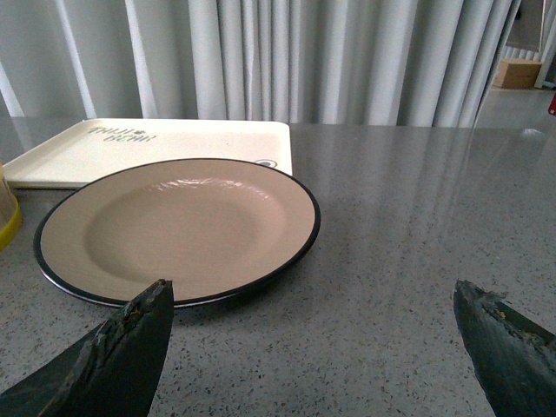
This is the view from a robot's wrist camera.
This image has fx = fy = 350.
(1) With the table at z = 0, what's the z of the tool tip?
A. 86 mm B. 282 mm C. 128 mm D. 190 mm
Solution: C
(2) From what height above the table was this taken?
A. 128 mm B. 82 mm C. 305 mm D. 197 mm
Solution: D
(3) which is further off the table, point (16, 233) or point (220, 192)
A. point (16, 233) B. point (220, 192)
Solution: B
